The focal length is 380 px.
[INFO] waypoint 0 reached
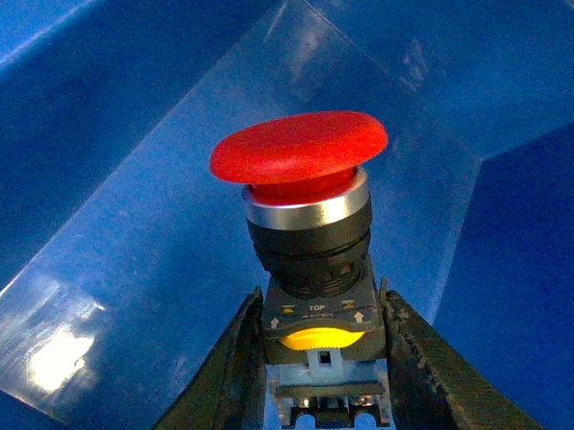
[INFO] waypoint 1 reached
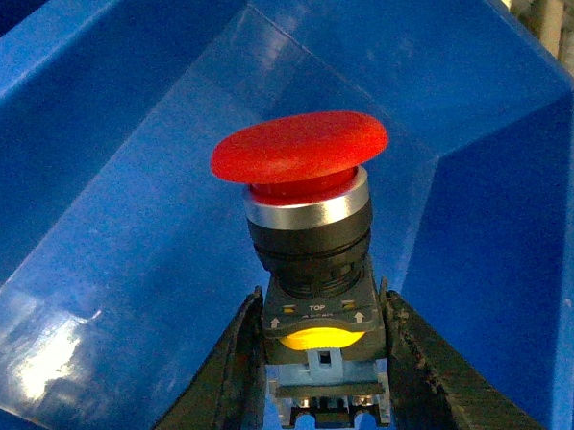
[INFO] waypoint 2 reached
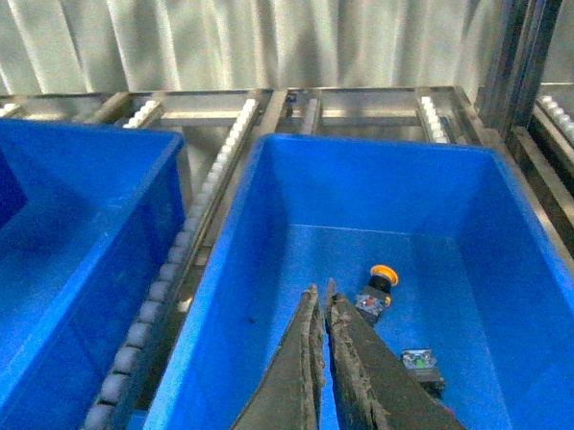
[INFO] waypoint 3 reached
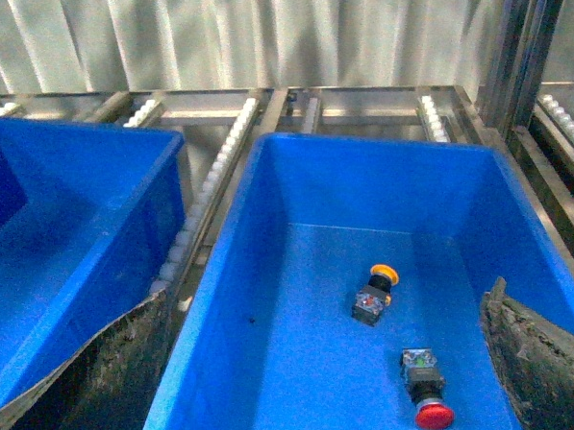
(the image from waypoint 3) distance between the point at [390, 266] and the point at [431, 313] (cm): 9.8
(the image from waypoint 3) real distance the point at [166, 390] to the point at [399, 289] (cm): 37.3
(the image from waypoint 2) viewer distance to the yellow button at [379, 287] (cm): 52.1
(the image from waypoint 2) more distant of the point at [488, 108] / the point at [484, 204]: point at [488, 108]
